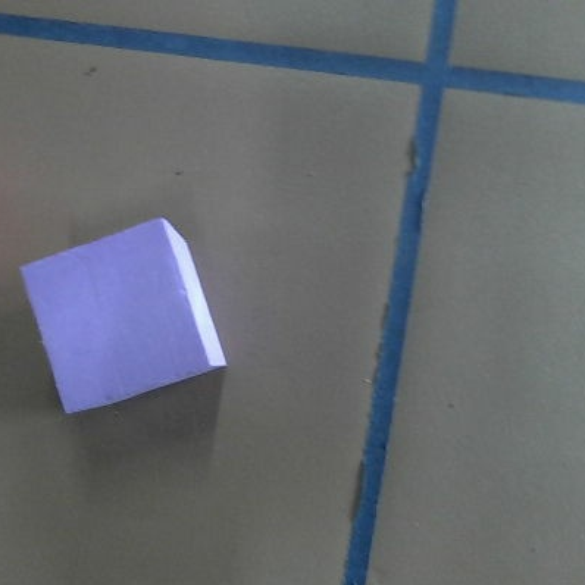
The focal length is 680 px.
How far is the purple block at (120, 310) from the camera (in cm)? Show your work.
True size: about 6.1 cm
Opposite edges: (97, 240), (147, 391)
Size in the image = sqrt((147 - 97)^2 + (391 - 240)^2) = 159 px
Depth = focal length * true size / size in the image = 680 * 6.1 / 159 = 26.1 cm
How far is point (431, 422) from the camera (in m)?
0.308
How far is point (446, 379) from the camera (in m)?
0.307
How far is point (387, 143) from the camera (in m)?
0.311
